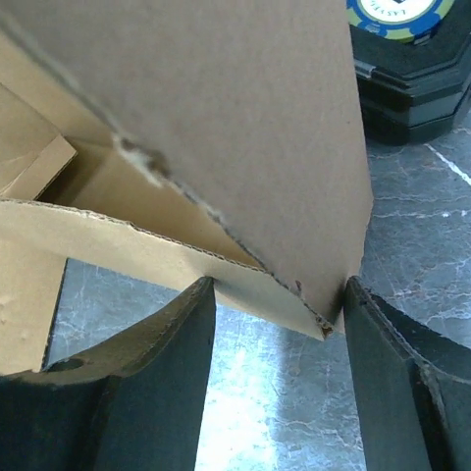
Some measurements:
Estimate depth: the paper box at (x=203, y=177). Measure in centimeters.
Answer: 7
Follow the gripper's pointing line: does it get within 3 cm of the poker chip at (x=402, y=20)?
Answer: no
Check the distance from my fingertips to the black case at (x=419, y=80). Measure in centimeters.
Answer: 8
